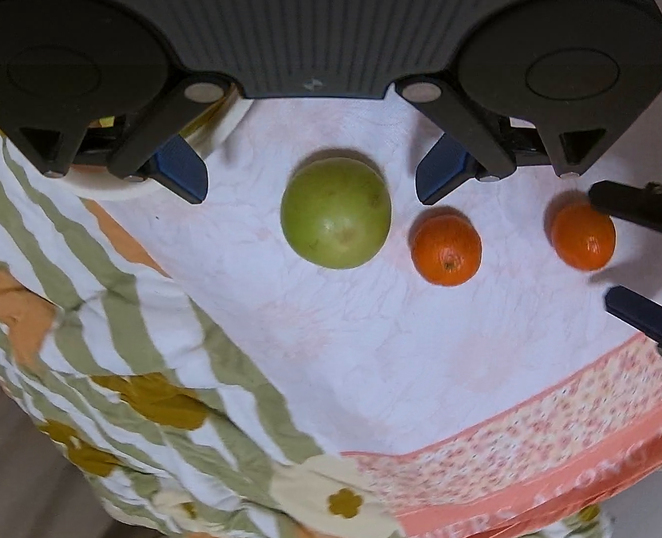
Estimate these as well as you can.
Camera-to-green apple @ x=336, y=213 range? 15.4 centimetres or so.
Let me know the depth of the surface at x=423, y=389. The surface at x=423, y=389 sits about 24.1 centimetres away.
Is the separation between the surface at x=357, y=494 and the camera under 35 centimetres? No
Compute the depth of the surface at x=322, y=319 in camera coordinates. It's 22.7 centimetres away.
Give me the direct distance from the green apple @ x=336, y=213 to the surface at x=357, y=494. It's about 61.4 centimetres.
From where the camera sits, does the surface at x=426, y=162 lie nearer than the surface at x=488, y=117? No
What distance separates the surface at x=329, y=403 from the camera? 27.1 centimetres.
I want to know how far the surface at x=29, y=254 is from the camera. 48.8 centimetres.
